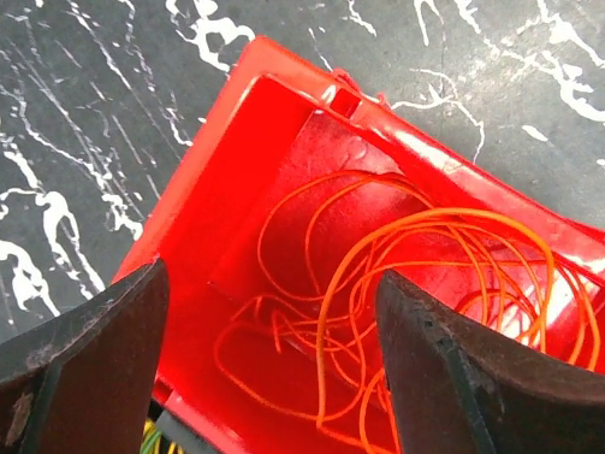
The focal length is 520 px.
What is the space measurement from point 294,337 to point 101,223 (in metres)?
0.12

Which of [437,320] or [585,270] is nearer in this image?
[437,320]

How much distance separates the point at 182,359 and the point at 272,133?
9.0 centimetres

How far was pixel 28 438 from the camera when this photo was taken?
0.07m

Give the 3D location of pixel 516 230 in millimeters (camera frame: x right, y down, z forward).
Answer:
(59, 1, 146)

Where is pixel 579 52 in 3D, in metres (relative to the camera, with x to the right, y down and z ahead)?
(0.107, -0.068, 0.203)

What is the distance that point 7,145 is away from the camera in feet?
0.88

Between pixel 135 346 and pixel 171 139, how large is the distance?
151mm

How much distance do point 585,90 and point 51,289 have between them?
0.27 m

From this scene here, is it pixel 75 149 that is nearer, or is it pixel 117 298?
pixel 117 298

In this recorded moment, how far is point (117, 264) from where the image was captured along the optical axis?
263 mm

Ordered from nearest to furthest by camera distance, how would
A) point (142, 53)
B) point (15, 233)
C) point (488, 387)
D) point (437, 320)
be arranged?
point (488, 387) < point (437, 320) < point (142, 53) < point (15, 233)

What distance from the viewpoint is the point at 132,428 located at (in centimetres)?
11.5

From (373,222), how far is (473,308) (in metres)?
0.05

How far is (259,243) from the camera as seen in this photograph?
0.24m

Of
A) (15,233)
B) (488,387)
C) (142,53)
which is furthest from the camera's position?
(15,233)

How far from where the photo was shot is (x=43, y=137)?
0.26 m

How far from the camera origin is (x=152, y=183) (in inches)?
9.93

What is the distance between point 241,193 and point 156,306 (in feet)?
0.27

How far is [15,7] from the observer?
256 millimetres

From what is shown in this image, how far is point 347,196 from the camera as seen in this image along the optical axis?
226 millimetres

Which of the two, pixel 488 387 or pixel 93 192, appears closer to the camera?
pixel 488 387

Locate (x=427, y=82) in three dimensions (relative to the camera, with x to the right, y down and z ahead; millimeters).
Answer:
(52, -60, 217)
